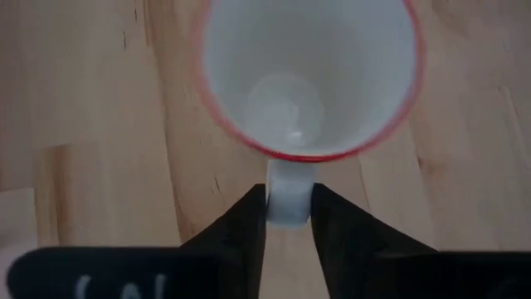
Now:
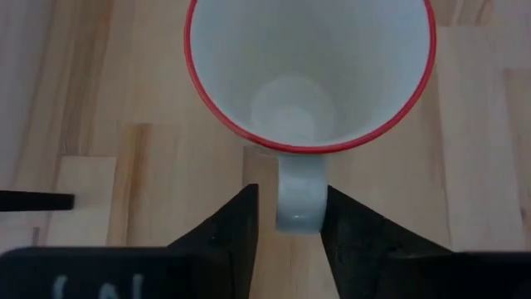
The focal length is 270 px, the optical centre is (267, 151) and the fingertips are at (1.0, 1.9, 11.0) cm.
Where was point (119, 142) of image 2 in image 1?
[34, 170]
